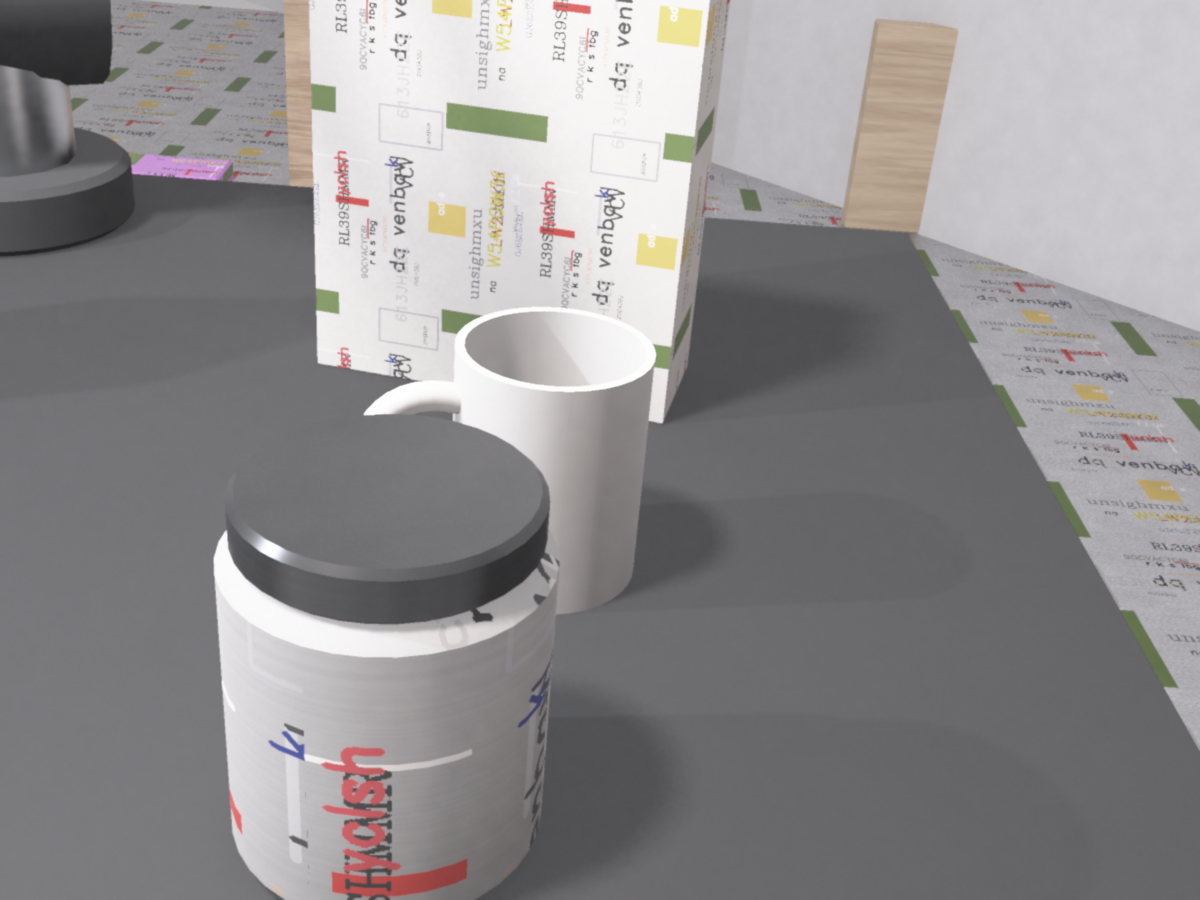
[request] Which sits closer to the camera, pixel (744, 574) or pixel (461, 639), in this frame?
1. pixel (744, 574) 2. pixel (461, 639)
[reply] 2
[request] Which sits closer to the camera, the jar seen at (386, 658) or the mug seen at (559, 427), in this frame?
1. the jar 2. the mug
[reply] 1
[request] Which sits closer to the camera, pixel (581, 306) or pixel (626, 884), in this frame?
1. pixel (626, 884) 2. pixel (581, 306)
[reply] 1
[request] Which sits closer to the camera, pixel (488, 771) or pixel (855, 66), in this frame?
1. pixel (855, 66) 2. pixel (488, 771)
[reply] 2
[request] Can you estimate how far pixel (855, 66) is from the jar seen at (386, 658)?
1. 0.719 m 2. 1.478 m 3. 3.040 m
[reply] 3
